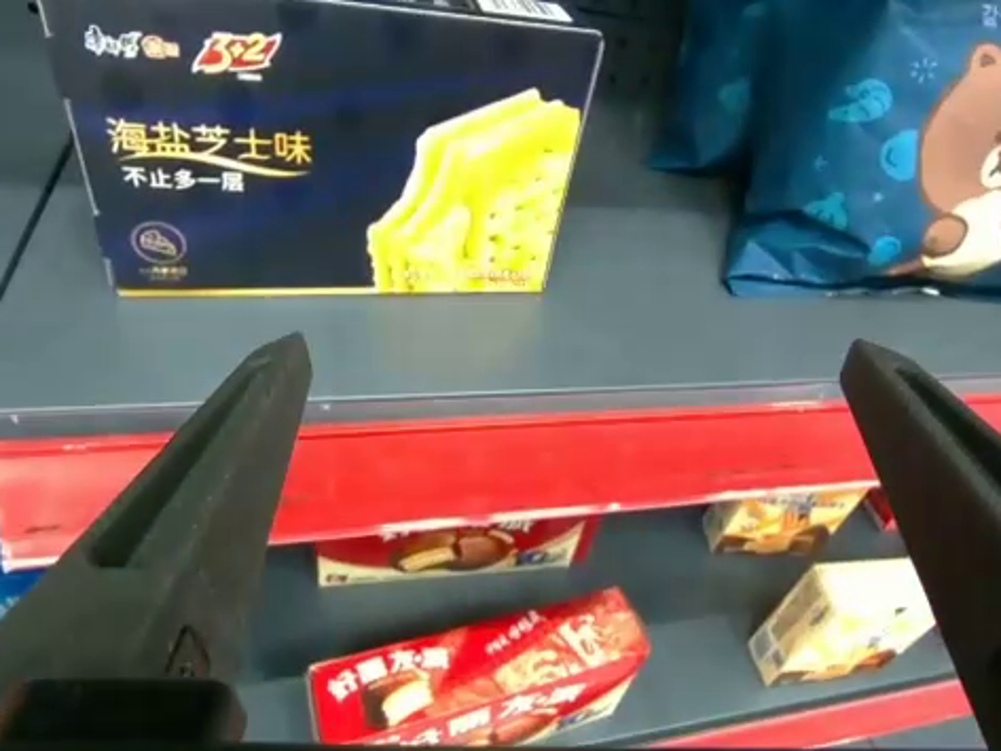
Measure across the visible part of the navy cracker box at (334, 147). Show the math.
Real span ≈ 16.5 cm
Edge pixels: (79, 147), (576, 147)
Span in the image = 576 − 79 = 497 px
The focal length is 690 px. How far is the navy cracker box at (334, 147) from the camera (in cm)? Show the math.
Depth = focal length × real span / span in the image = 690 × 16.5 / 497 = 22.9 cm
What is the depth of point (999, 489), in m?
0.086
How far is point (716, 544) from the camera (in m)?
0.740
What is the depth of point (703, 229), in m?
0.374
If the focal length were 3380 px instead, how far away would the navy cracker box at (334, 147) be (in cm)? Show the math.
Depth = focal length × real span / span in the image = 3380 × 16.5 / 497 = 112.2 cm
